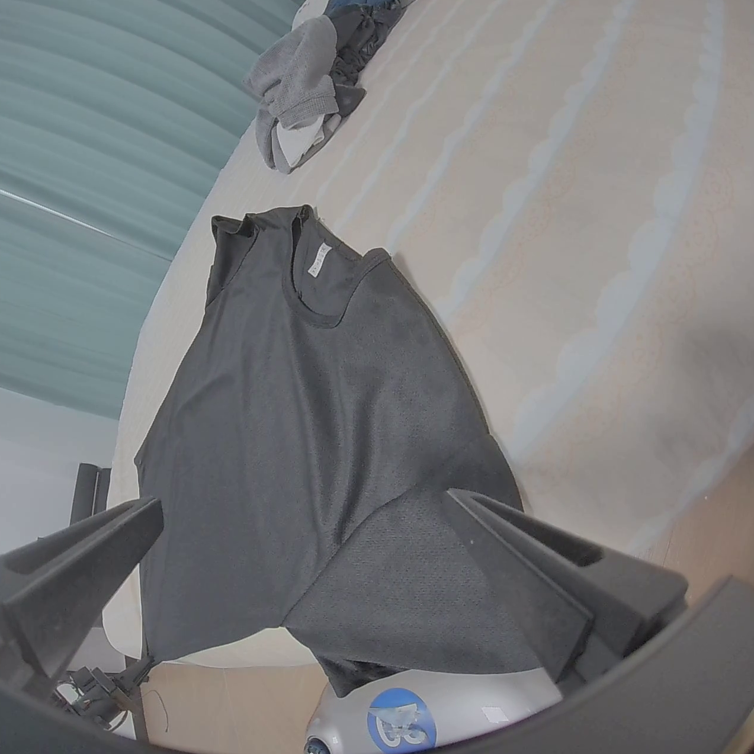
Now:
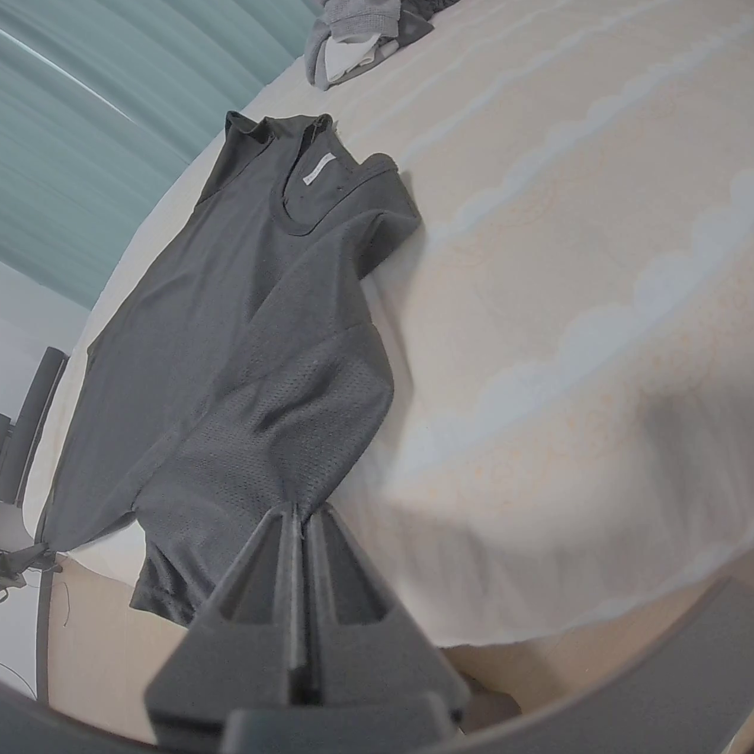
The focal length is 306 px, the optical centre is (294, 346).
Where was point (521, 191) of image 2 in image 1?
[496, 256]
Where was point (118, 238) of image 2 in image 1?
[121, 344]
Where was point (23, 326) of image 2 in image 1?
[50, 448]
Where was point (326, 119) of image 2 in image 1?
[306, 209]
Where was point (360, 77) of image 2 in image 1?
[317, 156]
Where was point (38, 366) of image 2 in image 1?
[75, 485]
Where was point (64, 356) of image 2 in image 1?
[100, 469]
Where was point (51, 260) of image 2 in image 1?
[62, 380]
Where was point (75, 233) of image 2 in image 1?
[79, 349]
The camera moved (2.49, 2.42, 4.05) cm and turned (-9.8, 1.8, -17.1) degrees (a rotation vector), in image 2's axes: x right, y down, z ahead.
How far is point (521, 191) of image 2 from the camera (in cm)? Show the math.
Match in image 1: (496, 256)
Lens distortion: too large to triangulate
Depth by eye ≈ 9.8 cm
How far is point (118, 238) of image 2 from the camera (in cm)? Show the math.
Match in image 1: (121, 344)
Lens distortion: too large to triangulate
Depth by eye ≈ 189.1 cm
